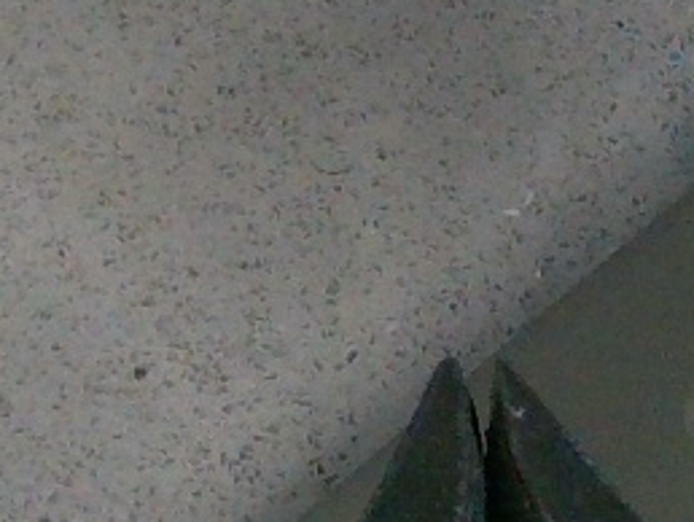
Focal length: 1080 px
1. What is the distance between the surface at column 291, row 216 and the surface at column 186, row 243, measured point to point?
31 mm
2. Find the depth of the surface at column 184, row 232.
311 mm
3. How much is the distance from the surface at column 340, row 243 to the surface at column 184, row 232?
45 mm
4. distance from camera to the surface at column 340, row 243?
305 mm
